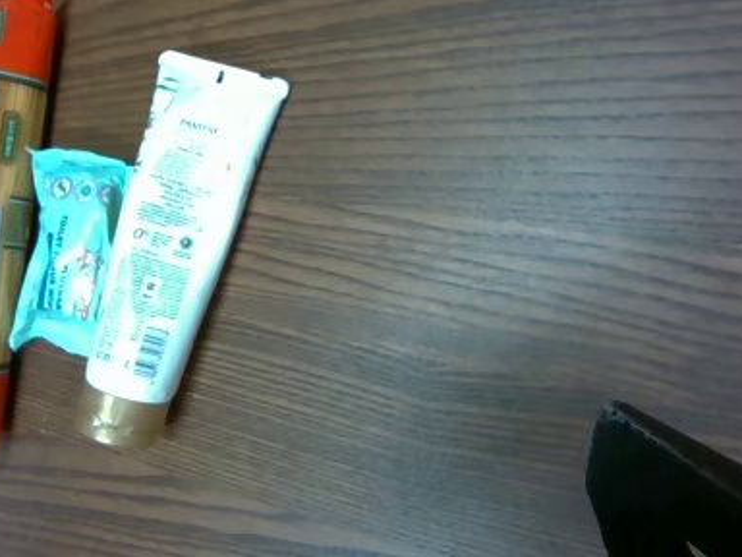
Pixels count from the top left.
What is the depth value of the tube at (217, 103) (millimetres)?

It's about 349 mm away.

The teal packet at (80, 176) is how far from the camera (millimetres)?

It's 373 mm away.

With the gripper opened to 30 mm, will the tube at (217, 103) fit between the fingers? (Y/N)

N.

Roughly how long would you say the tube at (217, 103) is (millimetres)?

I make the tube at (217, 103) about 211 mm.

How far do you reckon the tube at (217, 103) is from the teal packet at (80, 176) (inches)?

roughly 3.8 in

